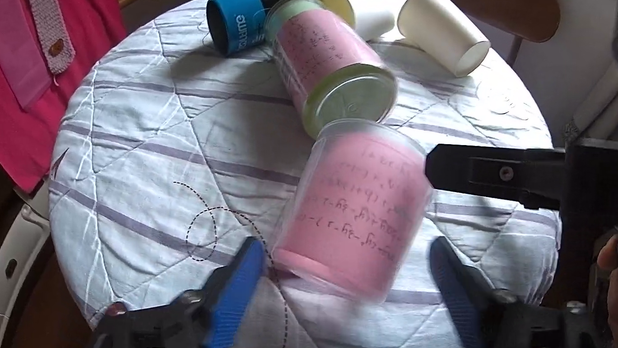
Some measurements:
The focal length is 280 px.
Distance of the white paper cup at pixel (429, 19) from the lens?
Options: 9.7 inches | 3.1 inches | 5.5 inches
9.7 inches
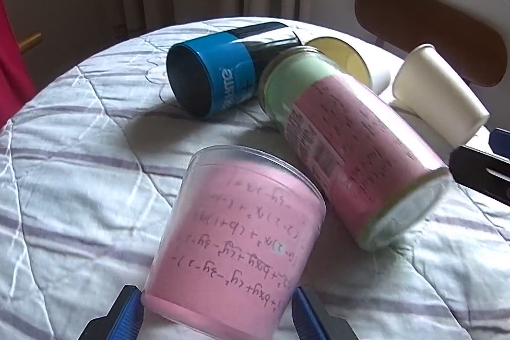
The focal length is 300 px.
Distance of the short pink cup at pixel (247, 217) from the lens?
Options: 5.8 inches | 11.8 inches | 4.1 inches | 8.3 inches
4.1 inches
